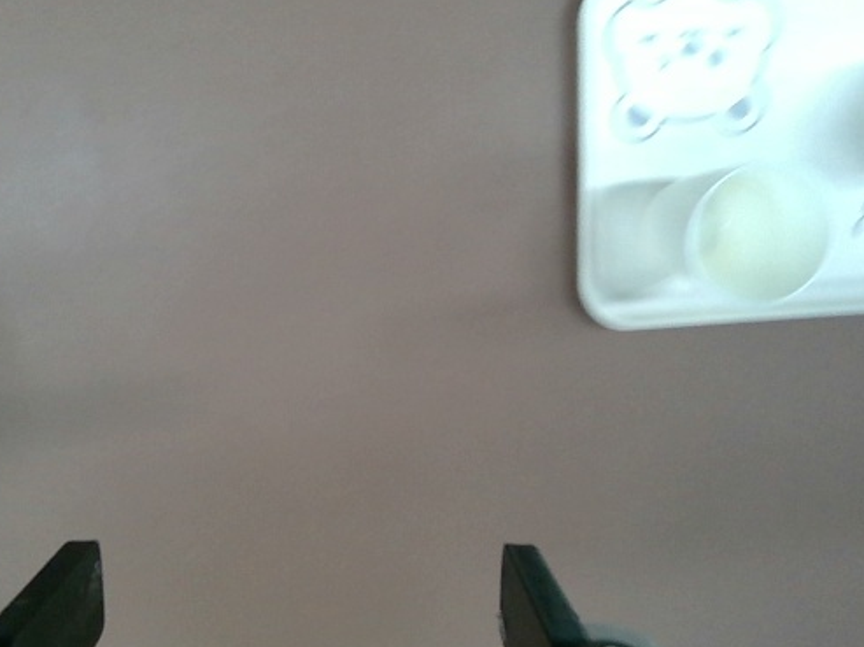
Tell me how much farther the gripper must advance to line up with the tray near [733, 60]. In inches, please. Roughly is fine. The axial distance from the jaws to the tray near [733, 60] is 10 inches.
The gripper needs to line up with the tray near [733, 60]; what side-to-side move does that take? In inches, please. Roughly is fine. Relative to the jaws, the side-to-side position of the tray near [733, 60] is 10 inches to the right.
Find the gripper-frame vertical offset from the pointing axis to the tray near [733, 60]. In inches, please. Roughly is fine. In the tool frame, the up-or-down offset from the tool line to the tray near [733, 60] is 8 inches up.
